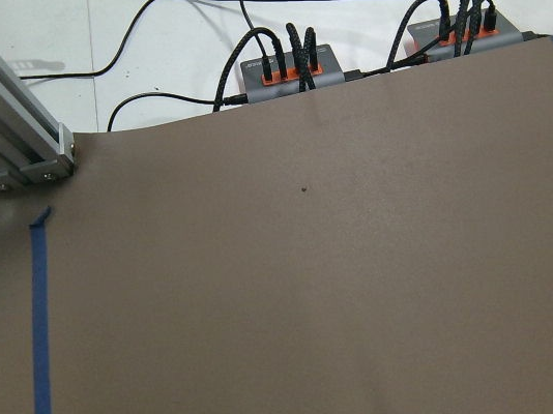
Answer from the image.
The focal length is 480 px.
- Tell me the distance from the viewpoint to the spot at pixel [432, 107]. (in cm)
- 35.0 cm
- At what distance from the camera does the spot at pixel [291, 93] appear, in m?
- 0.448 m
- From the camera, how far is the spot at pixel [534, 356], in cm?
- 28.0 cm
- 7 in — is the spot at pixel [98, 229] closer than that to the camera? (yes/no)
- no
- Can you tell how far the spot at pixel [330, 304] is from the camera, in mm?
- 299 mm
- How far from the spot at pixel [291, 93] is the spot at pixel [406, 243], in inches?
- 7.9 in
